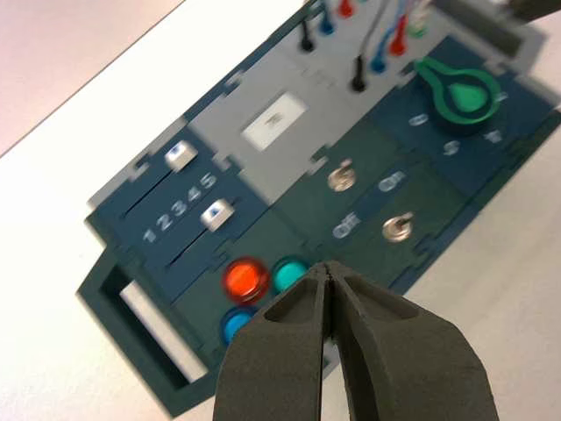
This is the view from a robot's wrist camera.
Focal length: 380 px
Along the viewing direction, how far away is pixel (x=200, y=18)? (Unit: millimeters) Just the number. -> 436
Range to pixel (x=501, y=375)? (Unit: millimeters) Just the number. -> 297
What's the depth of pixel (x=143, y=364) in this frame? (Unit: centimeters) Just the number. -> 26.1
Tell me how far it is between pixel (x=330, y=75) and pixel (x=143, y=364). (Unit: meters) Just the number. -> 0.252
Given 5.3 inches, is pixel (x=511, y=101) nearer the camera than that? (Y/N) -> N
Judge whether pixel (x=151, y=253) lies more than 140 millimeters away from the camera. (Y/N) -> Y
